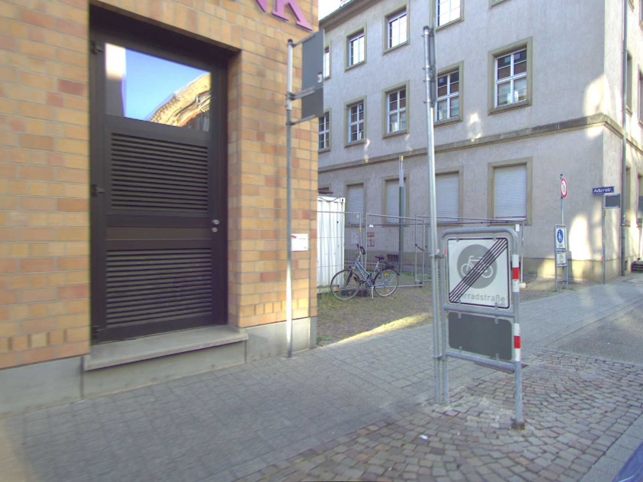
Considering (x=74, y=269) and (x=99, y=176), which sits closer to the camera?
(x=74, y=269)

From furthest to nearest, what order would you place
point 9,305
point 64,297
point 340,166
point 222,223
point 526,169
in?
1. point 340,166
2. point 526,169
3. point 222,223
4. point 64,297
5. point 9,305

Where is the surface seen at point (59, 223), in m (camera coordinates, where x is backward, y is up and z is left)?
(-3.60, 0.15, 2.28)

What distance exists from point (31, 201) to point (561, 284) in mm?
12723

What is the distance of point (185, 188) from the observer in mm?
4646

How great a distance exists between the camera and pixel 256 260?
4.80 metres

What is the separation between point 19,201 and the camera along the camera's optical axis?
3.44 metres

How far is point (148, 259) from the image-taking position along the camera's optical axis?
443cm

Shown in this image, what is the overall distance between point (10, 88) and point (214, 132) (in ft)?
6.29

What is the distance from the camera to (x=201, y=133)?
475 cm

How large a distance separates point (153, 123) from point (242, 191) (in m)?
1.16

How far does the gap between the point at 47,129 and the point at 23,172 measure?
1.36 ft

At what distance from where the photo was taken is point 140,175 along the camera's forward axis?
14.3 feet

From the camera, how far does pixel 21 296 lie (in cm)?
347

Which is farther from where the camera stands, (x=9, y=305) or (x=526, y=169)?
(x=526, y=169)

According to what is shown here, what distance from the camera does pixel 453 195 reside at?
55.2 feet

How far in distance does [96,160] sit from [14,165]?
75cm

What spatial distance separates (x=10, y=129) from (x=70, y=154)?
0.44 m

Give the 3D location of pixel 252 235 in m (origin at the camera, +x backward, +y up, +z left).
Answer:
(-4.78, 0.06, 0.82)

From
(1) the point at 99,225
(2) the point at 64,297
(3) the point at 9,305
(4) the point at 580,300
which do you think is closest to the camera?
(3) the point at 9,305

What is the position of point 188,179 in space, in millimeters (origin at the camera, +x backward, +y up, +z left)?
(-4648, 678, 1522)

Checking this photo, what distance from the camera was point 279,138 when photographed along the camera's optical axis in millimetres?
4988

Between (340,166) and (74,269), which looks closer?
(74,269)
